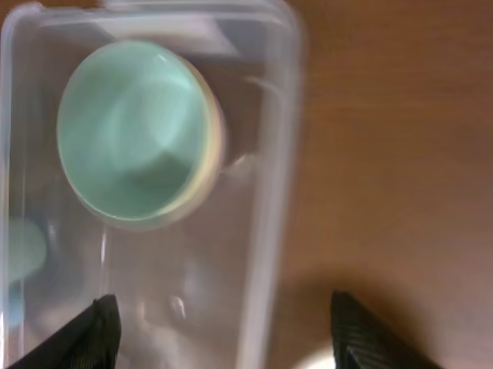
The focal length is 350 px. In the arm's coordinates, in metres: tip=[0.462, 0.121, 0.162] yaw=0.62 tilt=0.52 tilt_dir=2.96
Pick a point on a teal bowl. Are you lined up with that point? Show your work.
Teal bowl: pixel (139, 117)
Where the gripper would land: (305, 217)
Offset right in the image: about -0.132 m
Offset up in the image: about 0.077 m
Image right, in the arm's axes = (cos(yaw), sin(yaw)) = (cos(0.62), sin(0.62)) = (0.814, 0.581)
Image up, in the arm's axes = (-sin(yaw), cos(yaw)) = (-0.581, 0.814)
Move = offset right * image right + offset up * image up = -0.132 * (0.814, 0.581) + 0.077 * (-0.581, 0.814) = (-0.152, -0.014) m
Target = tip + move = (0.462, 0.121) + (-0.152, -0.014) = (0.310, 0.107) m
Length of the move = sqrt((-0.152)^2 + (-0.014)^2) = 0.153 m
Lined up (within 0.02 m)? 0.153 >= 0.02, so no
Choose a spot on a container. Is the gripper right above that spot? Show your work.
Container: pixel (187, 271)
Where the gripper would land: (305, 217)
Offset right in the image: about -0.099 m
Offset up in the image: about -0.054 m
Image right, in the arm's axes = (cos(yaw), sin(yaw)) = (cos(0.62), sin(0.62)) = (0.814, 0.581)
Image up, in the arm's axes = (-sin(yaw), cos(yaw)) = (-0.581, 0.814)
Move = offset right * image right + offset up * image up = -0.099 * (0.814, 0.581) + (-0.054) * (-0.581, 0.814) = (-0.049, -0.101) m
Target = tip + move = (0.462, 0.121) + (-0.049, -0.101) = (0.413, 0.020) m
Length of the move = sqrt((-0.049)^2 + (-0.101)^2) = 0.112 m
Lined up (within 0.02 m)? 0.112 >= 0.02, so no
